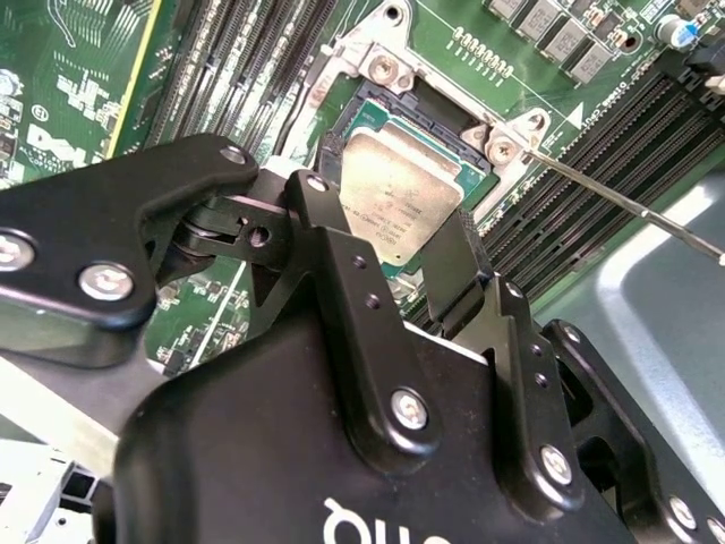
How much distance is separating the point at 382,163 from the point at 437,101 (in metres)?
0.03

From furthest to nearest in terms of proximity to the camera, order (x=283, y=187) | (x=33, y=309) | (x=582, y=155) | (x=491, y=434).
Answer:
1. (x=582, y=155)
2. (x=283, y=187)
3. (x=491, y=434)
4. (x=33, y=309)

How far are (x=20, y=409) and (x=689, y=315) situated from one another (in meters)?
0.18

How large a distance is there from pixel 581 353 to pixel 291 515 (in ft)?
0.30

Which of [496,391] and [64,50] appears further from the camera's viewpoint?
[64,50]

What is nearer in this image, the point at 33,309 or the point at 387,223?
the point at 33,309

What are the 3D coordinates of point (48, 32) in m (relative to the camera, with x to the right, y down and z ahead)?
(-0.095, -0.072, 0.135)

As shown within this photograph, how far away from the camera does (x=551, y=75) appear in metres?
0.14

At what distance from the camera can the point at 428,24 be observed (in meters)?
0.13

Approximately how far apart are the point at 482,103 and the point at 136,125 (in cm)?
10.6

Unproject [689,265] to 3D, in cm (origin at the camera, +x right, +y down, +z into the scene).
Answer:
(11.4, -0.2, 15.4)

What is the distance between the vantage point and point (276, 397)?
0.07 metres

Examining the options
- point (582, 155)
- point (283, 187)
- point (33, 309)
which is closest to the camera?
point (33, 309)

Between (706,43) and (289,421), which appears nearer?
(289,421)

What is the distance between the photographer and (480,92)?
141mm

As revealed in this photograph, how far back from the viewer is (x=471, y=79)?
0.14 metres

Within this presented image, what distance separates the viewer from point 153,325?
0.695 ft

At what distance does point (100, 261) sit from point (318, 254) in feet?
0.13

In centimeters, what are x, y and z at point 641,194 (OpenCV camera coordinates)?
(10.1, -2.7, 15.9)

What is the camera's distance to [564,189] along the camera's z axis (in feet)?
0.53

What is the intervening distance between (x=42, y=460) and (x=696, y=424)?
0.28 meters

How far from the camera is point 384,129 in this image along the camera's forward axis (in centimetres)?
14.3

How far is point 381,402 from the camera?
0.07m
